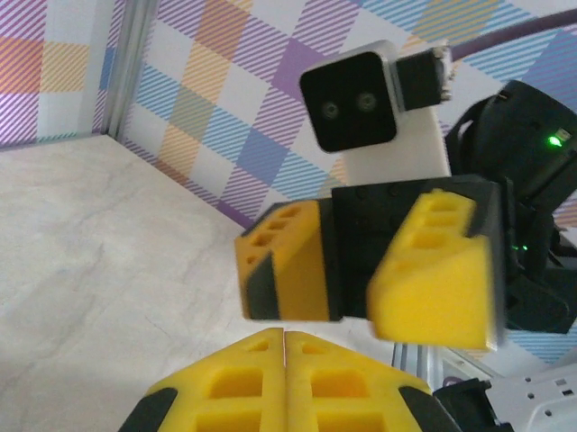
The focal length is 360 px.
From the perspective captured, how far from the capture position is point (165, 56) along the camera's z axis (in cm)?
70.2

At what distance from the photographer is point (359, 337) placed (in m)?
0.59

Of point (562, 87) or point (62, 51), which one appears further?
point (62, 51)

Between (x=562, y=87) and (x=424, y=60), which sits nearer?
(x=424, y=60)

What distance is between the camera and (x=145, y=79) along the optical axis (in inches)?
28.95

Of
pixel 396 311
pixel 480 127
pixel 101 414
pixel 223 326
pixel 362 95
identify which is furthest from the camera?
pixel 223 326

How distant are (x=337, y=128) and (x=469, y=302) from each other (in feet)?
0.33

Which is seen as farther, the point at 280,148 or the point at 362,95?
the point at 280,148

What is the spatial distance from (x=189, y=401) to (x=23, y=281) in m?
0.45

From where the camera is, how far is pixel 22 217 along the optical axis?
1.561 ft

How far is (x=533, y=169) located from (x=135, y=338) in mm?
415

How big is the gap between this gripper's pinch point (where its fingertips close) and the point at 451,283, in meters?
0.05

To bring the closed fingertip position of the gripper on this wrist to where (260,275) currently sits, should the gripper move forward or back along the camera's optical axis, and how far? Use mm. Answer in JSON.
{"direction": "forward", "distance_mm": 30}

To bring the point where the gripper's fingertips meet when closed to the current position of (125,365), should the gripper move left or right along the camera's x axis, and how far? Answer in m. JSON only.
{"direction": "left", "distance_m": 0.172}

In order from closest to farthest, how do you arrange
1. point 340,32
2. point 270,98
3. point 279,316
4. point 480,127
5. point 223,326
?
point 279,316 → point 480,127 → point 223,326 → point 340,32 → point 270,98

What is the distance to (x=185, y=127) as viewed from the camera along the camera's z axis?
2.433 feet

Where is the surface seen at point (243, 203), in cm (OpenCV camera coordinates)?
(-8.4, -2.8, 75.4)

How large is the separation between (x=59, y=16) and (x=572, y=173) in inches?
27.69

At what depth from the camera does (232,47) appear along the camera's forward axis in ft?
2.13

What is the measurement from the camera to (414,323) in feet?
0.31

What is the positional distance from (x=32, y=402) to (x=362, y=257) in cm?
33.6

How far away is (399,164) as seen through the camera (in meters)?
0.17

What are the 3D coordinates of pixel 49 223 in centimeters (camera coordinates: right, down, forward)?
(-32.6, 0.9, 48.8)

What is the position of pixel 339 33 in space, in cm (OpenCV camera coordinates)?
(9.3, -30.3, 58.1)

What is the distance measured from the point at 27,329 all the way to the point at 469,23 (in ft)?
2.27

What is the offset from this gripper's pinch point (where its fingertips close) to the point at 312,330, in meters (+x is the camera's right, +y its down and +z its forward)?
(0.044, 0.143, 0.460)

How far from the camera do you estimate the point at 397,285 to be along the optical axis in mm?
92
